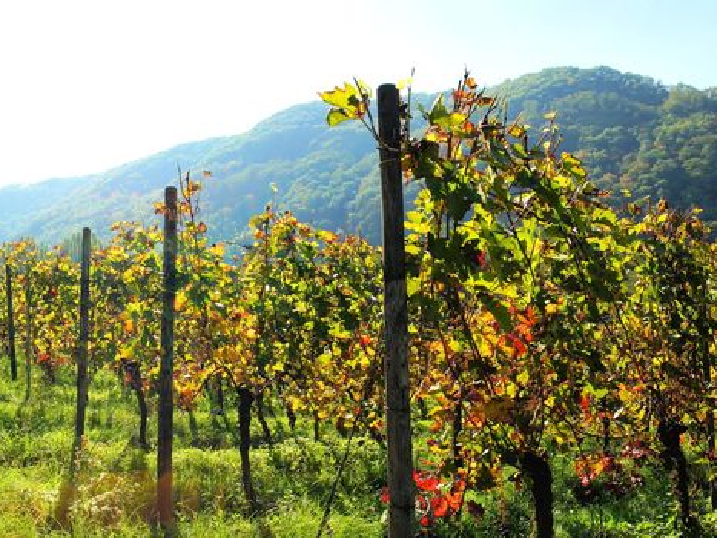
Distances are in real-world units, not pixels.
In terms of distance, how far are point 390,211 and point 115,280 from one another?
14.3 meters

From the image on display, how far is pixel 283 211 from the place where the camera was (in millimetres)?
9965

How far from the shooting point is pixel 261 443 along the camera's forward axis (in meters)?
14.8

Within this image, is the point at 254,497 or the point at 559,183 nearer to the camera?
the point at 559,183

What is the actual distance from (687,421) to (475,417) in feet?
13.9

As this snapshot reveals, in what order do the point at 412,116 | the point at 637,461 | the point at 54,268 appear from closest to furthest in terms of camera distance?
the point at 412,116
the point at 637,461
the point at 54,268

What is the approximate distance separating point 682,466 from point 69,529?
679cm

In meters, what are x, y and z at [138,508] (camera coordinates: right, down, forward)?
(-2.70, 2.99, 9.26)

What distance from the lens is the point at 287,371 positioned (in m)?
10.6

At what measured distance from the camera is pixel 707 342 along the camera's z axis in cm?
693

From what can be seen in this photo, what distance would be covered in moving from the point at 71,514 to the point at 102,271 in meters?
8.29

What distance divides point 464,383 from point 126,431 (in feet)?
43.9

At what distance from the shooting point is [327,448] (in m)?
12.2

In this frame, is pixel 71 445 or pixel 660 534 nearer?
pixel 660 534

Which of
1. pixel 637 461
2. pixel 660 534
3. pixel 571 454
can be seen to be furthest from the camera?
pixel 571 454

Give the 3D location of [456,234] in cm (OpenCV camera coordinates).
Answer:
(37, -13, 263)

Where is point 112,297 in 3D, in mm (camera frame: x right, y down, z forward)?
(-5623, 655, 17277)

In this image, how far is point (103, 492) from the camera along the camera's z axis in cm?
948

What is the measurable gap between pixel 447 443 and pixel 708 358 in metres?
3.96

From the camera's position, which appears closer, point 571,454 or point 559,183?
point 559,183

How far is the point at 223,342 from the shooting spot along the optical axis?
989 cm

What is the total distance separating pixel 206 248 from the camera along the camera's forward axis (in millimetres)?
9627

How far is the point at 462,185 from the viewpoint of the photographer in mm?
2450
